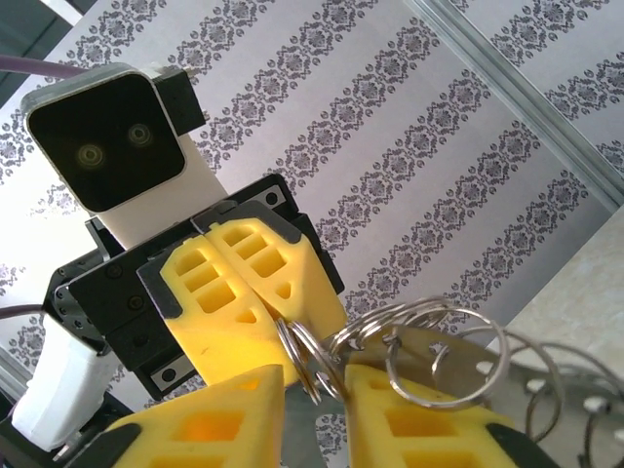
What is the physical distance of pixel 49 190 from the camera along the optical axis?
0.699m

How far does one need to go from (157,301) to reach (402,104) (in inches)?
26.95

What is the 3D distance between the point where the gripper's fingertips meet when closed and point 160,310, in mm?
53

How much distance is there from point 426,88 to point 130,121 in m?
0.678

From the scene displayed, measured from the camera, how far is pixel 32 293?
712mm

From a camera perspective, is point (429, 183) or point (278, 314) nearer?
point (278, 314)

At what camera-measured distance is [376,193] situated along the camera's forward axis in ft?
2.362

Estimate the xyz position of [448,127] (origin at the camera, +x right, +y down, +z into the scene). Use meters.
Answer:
(0.256, -0.208, 0.715)

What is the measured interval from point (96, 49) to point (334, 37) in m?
0.432

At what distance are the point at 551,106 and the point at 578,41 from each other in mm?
153

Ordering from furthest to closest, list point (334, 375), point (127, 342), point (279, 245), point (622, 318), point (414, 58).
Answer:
1. point (414, 58)
2. point (622, 318)
3. point (127, 342)
4. point (279, 245)
5. point (334, 375)

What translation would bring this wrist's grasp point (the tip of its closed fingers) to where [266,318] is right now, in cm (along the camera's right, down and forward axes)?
(-1.3, -1.4, 1.1)

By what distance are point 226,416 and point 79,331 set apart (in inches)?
9.91

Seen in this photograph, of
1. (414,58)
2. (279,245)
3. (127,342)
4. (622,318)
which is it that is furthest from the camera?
(414,58)

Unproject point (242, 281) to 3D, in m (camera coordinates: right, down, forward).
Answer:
(-0.022, 0.013, 0.118)

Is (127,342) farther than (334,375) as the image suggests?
Yes

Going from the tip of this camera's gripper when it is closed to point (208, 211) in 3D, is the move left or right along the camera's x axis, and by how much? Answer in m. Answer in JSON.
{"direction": "left", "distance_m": 0.044}

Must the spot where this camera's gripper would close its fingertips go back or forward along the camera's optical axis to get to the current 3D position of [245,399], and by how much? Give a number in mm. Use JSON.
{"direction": "back", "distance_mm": 21}

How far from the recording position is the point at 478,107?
28.09 inches

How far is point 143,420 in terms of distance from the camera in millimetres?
65

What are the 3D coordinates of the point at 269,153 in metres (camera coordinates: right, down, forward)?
(-0.079, -0.156, 0.710)

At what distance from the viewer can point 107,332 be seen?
14.9 centimetres

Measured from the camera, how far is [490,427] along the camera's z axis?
6.2 centimetres

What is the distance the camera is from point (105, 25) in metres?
0.681

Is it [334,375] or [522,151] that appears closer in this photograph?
[334,375]

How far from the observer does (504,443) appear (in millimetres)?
58
